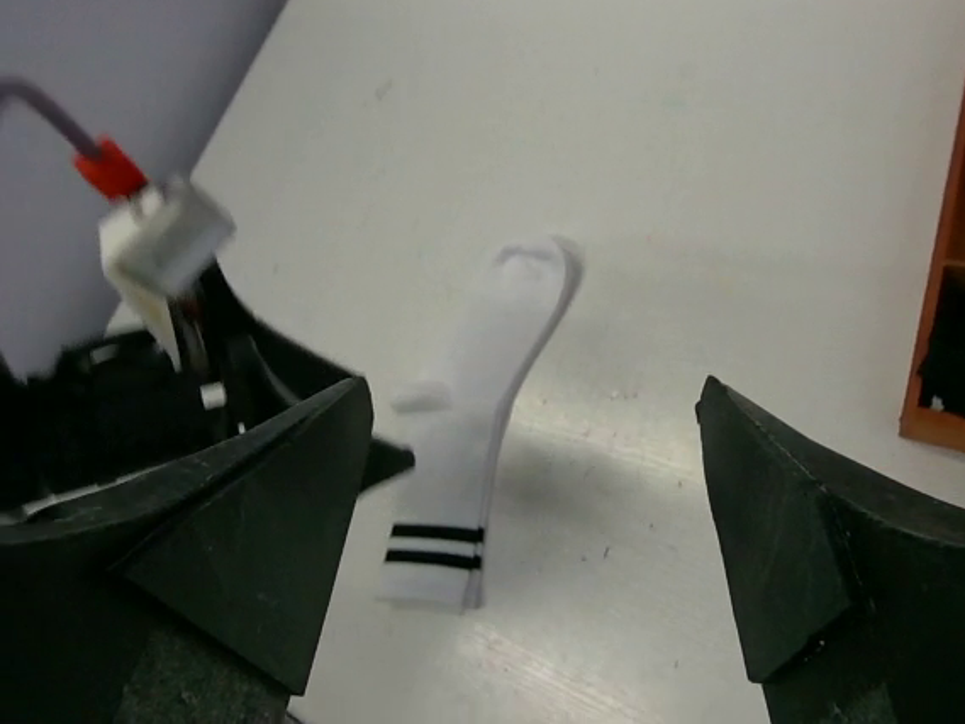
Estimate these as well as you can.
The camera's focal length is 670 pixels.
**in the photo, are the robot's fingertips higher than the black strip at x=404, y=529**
Yes.

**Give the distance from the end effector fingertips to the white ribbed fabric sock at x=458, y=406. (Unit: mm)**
370 mm.

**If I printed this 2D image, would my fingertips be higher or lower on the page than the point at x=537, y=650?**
In the 2D image, the fingertips appear higher than the point at x=537, y=650.

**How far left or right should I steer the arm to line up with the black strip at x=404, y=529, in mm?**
About 107 mm to the left, I think.

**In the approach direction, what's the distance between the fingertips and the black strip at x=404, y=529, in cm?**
That'd be 10.8 cm.

